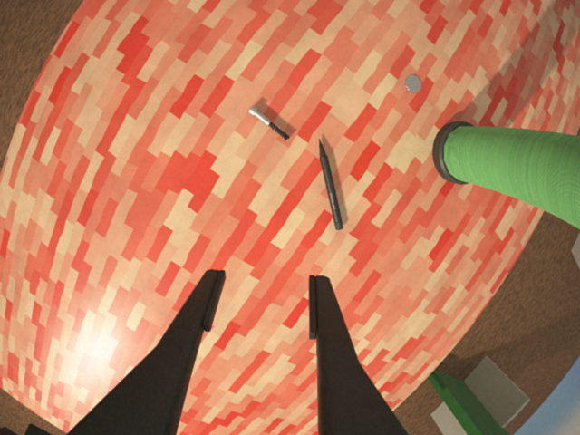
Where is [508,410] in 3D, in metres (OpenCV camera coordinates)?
(1.479, 1.301, 1.348)

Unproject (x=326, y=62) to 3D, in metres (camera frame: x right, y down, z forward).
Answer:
(0.045, -0.191, 0.334)

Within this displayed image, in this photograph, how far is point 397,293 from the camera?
0.425 meters

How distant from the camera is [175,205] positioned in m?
0.354

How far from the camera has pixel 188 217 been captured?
36.0cm

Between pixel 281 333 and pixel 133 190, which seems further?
pixel 281 333

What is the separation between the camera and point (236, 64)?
0.322 m

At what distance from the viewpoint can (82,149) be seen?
319mm

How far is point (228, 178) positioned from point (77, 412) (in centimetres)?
59.2

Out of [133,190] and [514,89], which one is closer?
[133,190]

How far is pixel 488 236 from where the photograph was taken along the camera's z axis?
1.395 feet

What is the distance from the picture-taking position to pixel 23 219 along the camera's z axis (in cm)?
32.6

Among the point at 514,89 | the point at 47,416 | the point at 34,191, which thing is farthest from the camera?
the point at 47,416

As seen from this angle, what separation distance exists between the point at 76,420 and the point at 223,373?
40.7 cm

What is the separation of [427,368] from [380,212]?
1.110 feet

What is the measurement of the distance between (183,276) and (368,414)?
353 millimetres

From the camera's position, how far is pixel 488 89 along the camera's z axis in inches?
14.36
